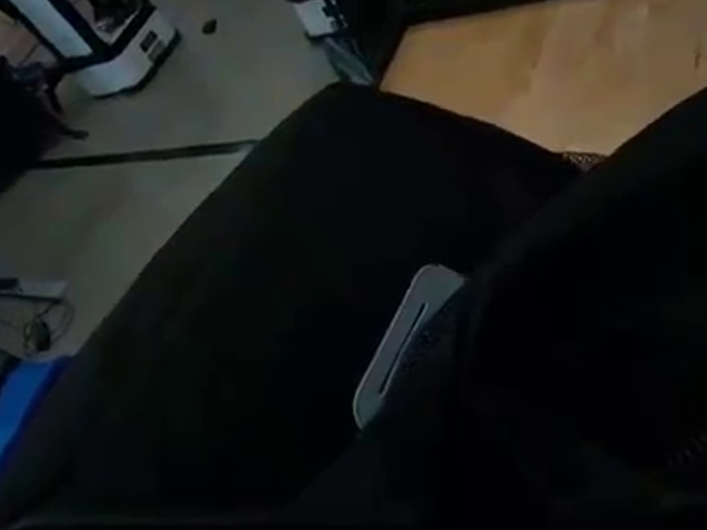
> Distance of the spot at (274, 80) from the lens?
8.9ft
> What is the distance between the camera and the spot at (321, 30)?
8.7ft
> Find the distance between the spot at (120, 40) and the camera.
10.4ft
